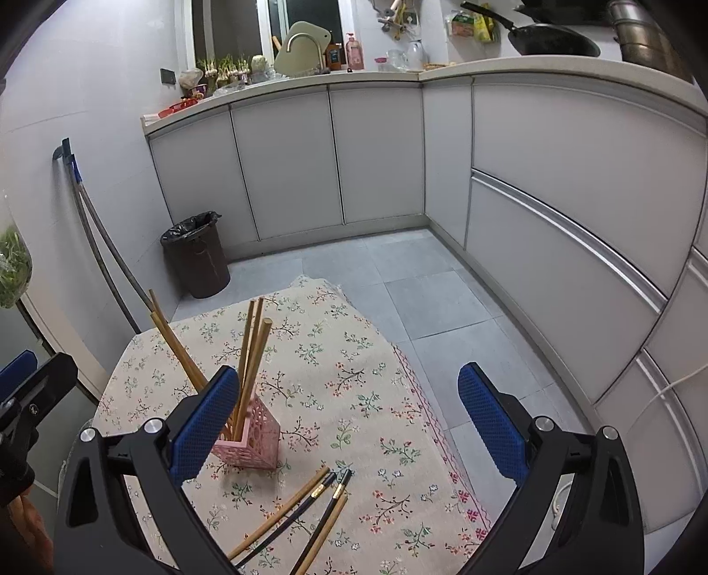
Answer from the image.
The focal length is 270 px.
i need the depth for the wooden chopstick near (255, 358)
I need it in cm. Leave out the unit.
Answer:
22.0
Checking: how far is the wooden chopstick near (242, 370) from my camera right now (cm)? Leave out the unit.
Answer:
23.7
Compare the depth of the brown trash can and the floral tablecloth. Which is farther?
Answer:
brown trash can
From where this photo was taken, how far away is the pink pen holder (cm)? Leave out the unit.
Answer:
25.1
